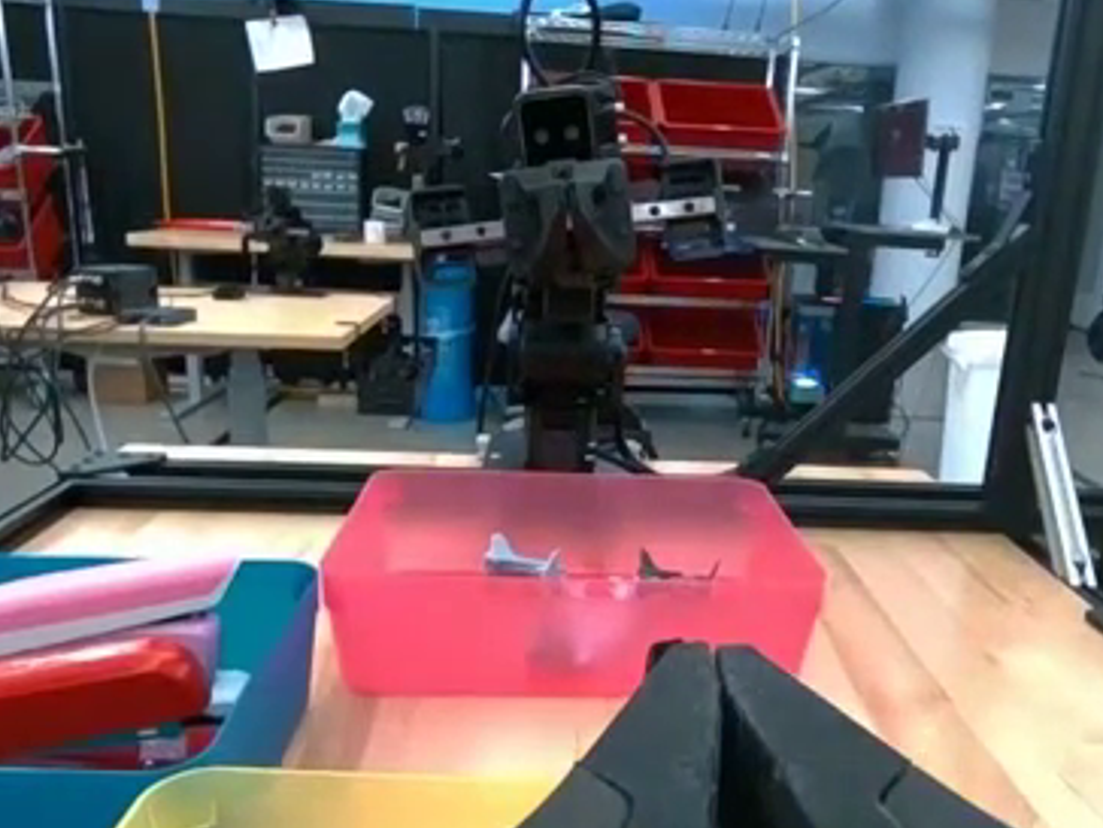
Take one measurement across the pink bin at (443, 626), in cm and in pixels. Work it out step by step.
Physical span ≈ 24.1 cm
Opposite edges: (322, 580), (819, 589)
Span in the image = √((819 - 322)² + (589 - 580)²) = 497 px
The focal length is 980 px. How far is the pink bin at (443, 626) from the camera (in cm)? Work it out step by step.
Depth = focal length · physical span / span in the image = 980 · 24.1 / 497 = 47.5 cm
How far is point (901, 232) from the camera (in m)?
3.899
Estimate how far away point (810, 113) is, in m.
4.422
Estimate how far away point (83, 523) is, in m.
0.702
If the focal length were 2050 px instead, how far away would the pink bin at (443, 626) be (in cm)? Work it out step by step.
Depth = focal length · physical span / span in the image = 2050 · 24.1 / 497 = 99.4 cm
